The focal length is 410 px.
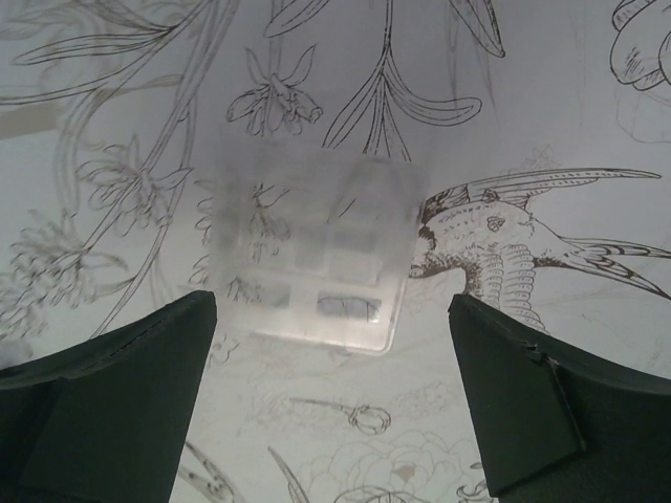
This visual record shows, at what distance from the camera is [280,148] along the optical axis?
0.589 ft

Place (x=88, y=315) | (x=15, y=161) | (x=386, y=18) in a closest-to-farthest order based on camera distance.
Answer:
(x=386, y=18) → (x=15, y=161) → (x=88, y=315)

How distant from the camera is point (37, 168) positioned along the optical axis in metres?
0.186

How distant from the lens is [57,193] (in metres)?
0.190

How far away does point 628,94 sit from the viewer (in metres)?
0.167

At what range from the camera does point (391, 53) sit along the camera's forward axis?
0.544 ft

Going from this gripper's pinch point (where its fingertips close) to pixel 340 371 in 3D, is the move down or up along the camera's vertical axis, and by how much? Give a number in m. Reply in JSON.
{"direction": "down", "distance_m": 0.043}

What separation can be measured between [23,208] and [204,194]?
0.290 ft

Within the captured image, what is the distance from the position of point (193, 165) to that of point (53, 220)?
0.248ft

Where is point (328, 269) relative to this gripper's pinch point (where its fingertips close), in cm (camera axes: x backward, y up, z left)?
(-4.8, 1.0, -0.1)

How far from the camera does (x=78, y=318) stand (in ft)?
0.691

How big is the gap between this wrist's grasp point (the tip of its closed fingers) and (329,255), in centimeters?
4.9

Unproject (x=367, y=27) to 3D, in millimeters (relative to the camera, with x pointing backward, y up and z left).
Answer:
(-163, 90, -11)

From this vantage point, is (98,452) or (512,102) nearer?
(98,452)

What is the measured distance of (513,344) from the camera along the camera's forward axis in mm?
99

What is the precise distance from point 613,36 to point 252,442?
25.9 cm

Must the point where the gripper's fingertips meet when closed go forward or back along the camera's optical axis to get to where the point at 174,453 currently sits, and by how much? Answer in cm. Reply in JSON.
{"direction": "back", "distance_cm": 3.5}

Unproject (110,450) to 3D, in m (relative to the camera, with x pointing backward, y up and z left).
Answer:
(-0.082, -0.040, 0.046)

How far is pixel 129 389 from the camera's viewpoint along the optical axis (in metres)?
0.089

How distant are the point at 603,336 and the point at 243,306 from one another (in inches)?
7.04

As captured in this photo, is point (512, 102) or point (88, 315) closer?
point (512, 102)

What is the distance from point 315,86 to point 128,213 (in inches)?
4.10

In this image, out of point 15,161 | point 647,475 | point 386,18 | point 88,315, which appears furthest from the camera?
point 88,315

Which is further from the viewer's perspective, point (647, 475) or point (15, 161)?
point (15, 161)

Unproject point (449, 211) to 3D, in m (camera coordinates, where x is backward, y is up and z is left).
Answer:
(-0.185, 0.019, -0.050)

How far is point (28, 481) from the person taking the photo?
2.55 inches

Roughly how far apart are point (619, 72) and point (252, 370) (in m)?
0.214
